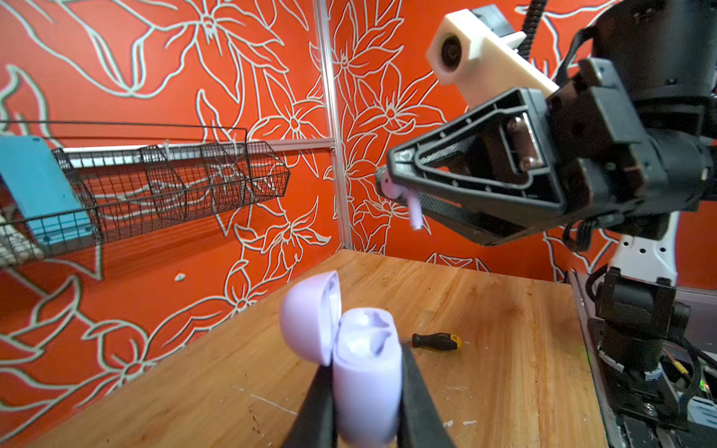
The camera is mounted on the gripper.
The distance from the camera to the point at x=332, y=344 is 8 cm.
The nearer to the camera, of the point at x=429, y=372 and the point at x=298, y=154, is the point at x=429, y=372.
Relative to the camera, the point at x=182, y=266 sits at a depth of 57 cm.
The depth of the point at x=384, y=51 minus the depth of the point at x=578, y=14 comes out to 25 cm.
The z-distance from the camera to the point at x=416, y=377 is 8 cm.
